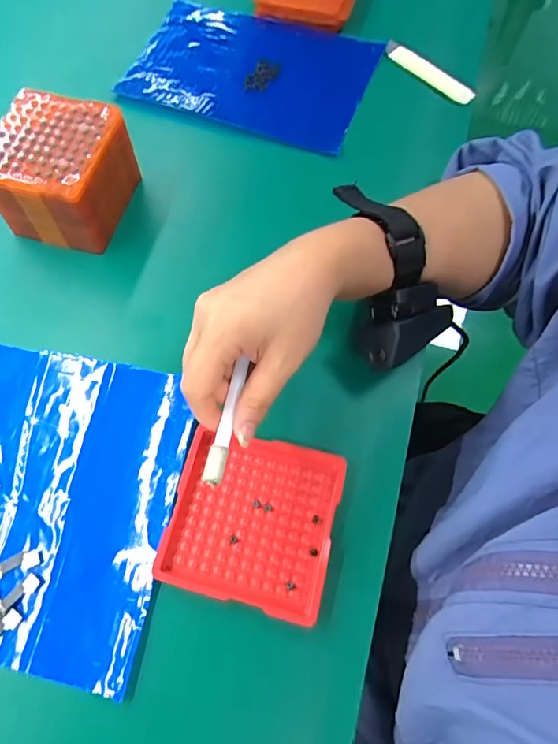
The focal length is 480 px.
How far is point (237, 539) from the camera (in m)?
0.293
